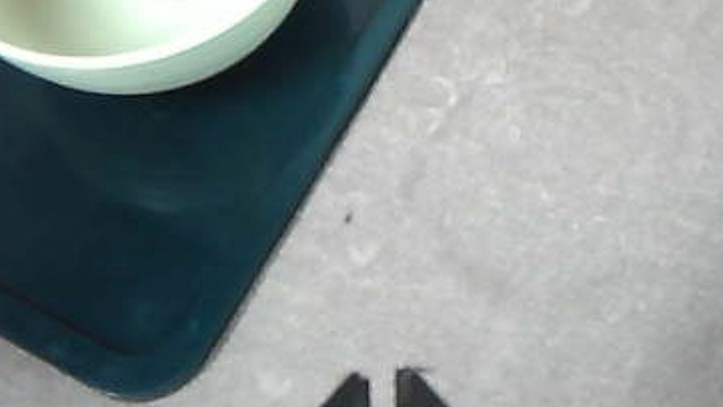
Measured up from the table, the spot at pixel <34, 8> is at 0.022 metres.
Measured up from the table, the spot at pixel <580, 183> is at 0.000 metres.
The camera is 0.286 metres above the table.
